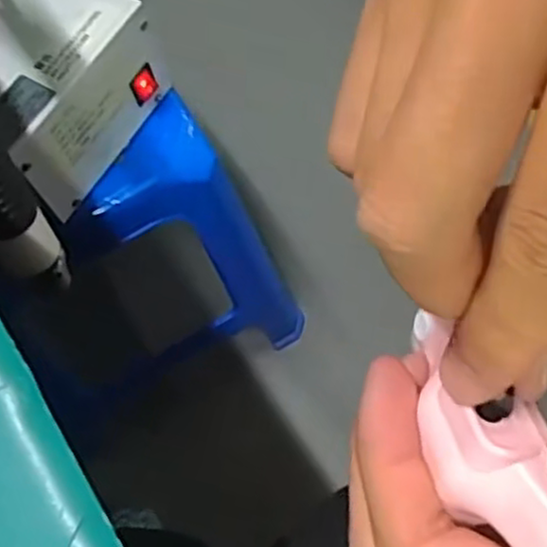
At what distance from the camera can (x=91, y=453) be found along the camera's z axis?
809mm

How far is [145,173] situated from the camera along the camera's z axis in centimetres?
63.5

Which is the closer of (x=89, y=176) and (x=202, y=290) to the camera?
(x=89, y=176)

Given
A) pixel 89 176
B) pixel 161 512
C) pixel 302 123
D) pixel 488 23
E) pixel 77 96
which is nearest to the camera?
pixel 488 23

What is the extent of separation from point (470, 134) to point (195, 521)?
0.768m

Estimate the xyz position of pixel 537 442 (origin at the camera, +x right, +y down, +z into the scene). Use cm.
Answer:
(5.5, 3.5, 14.9)

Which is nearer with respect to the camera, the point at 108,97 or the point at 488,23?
the point at 488,23

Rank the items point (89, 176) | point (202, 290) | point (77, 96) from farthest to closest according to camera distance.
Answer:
point (202, 290), point (89, 176), point (77, 96)

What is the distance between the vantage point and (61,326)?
0.877 metres

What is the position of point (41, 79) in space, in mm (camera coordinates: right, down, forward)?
(-168, -140, 543)

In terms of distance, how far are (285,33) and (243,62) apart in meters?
0.104

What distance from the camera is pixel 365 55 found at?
0.150m

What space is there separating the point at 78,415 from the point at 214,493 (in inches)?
6.99

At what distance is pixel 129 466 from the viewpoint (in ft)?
2.704

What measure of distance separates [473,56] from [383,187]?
0.082 feet

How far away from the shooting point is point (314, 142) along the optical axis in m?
1.174

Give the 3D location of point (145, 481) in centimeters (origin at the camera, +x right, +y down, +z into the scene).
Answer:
(-14.1, 23.0, 82.3)

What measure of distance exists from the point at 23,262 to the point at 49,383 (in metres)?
0.510

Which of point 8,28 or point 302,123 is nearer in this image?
point 8,28

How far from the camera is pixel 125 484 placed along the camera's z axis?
0.807 metres

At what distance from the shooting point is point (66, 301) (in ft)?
2.948

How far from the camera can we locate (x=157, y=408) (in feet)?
2.967

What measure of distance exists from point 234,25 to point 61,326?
62.8 centimetres
